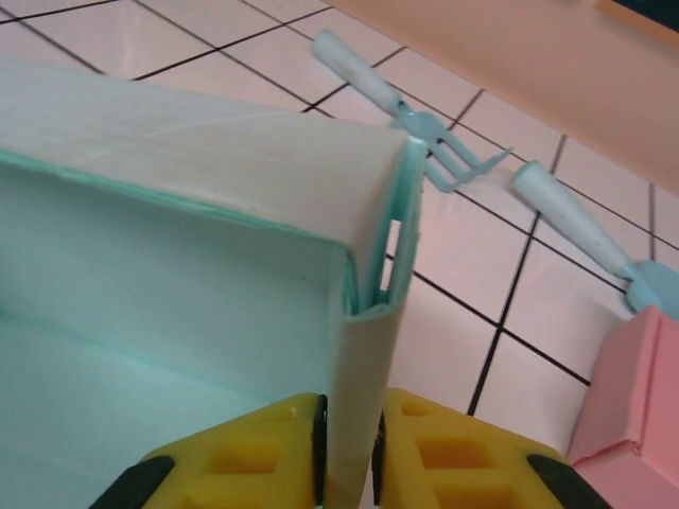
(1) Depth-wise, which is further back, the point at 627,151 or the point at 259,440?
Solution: The point at 627,151.
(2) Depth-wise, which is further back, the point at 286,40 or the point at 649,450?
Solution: The point at 286,40.
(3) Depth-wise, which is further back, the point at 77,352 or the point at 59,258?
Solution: The point at 77,352.
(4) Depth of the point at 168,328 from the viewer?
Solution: 15.8 cm.
